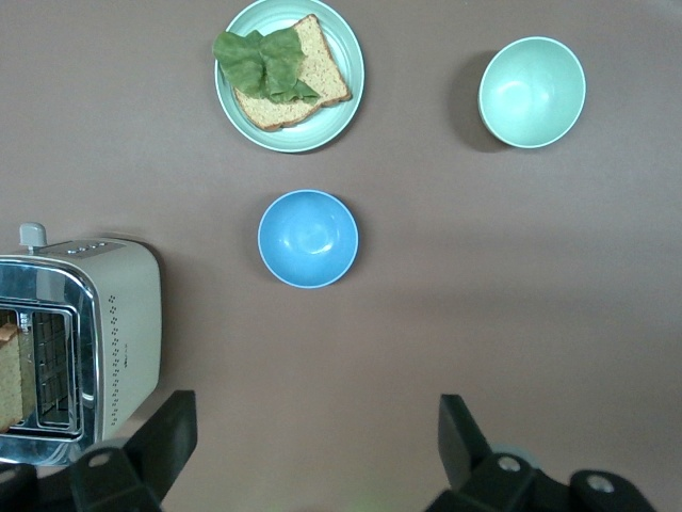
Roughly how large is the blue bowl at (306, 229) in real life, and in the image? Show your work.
Actual size ≈ 13.6 cm
Edge pixels: (258, 238), (357, 238)
Apparent size = 357 - 258 = 99 px
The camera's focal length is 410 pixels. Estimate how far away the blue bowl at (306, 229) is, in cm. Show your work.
Depth = focal length × actual size / apparent size = 410 × 13.6 / 99 = 56.3 cm
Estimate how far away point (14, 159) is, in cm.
58.8
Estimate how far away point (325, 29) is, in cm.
54.5
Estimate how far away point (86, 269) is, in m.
0.451
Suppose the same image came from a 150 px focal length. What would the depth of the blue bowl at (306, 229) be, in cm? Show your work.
Depth = focal length × actual size / apparent size = 150 × 13.6 / 99 = 20.6 cm
